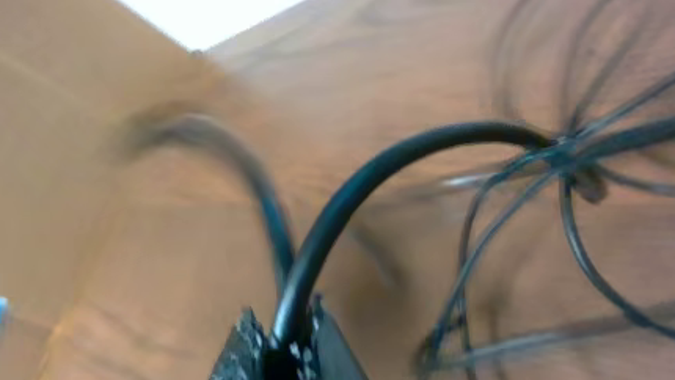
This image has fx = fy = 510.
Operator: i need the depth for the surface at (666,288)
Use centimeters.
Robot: 28.6 centimeters
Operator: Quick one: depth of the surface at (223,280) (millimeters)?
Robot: 566 millimeters
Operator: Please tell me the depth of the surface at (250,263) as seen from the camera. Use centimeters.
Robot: 54.4 centimeters
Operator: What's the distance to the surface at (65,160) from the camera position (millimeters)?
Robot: 833 millimeters
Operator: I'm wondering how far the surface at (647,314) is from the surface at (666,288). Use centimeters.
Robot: 1.7 centimeters
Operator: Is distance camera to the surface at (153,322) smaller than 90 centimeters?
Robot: yes
